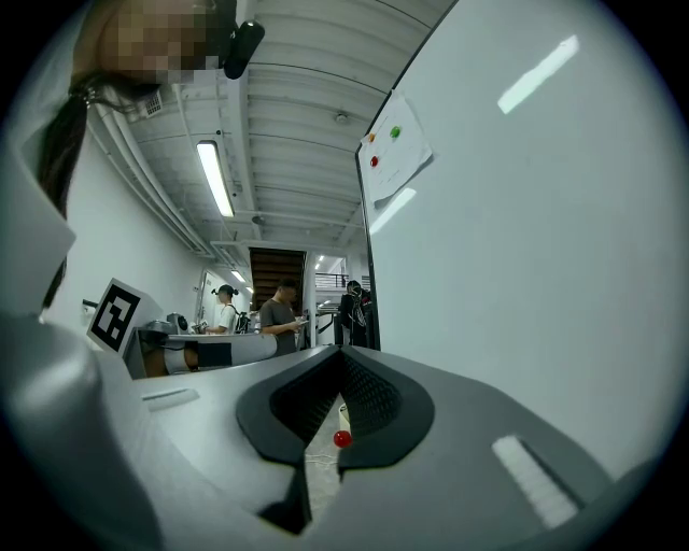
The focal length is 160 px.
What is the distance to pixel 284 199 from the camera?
216.3 cm

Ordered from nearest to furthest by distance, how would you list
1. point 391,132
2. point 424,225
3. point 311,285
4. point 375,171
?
point 424,225 < point 391,132 < point 375,171 < point 311,285

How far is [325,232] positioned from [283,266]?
1.266 m

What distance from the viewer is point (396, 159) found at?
298 millimetres

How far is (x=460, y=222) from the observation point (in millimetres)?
177

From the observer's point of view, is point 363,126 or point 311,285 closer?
point 363,126

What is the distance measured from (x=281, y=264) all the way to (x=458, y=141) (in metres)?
3.720

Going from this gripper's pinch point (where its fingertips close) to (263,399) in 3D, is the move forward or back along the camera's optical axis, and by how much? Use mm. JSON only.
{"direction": "back", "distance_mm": 61}

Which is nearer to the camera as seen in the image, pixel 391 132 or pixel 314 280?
pixel 391 132

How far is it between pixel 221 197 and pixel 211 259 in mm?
2791

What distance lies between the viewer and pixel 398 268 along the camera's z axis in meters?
0.292

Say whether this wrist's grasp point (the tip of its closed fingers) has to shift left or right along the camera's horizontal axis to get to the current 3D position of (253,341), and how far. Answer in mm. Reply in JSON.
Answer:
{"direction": "left", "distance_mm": 81}

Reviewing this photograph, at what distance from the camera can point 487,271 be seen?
0.476 feet

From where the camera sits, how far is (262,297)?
11.774 feet

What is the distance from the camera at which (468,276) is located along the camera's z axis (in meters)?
0.167

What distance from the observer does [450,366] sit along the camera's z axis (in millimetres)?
175

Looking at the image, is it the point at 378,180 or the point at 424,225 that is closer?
the point at 424,225

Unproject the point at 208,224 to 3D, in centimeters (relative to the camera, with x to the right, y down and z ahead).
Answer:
(-249.1, -86.2, 236.6)

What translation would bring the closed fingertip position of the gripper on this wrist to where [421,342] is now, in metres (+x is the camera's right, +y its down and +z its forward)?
(0.125, 0.058, 0.122)

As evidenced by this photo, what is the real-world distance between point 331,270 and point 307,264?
52.0 centimetres

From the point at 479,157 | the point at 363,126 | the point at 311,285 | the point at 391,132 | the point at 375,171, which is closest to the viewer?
the point at 479,157

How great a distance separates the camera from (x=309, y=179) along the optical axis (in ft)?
6.113

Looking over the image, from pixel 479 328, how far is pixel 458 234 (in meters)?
0.118

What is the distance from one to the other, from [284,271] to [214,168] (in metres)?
2.629

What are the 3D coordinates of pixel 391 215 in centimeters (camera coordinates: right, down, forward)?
(9.4, -11.6, 31.8)

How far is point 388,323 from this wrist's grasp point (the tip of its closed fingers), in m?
0.232

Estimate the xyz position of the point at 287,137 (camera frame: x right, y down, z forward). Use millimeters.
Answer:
(-572, -1337, 1287)
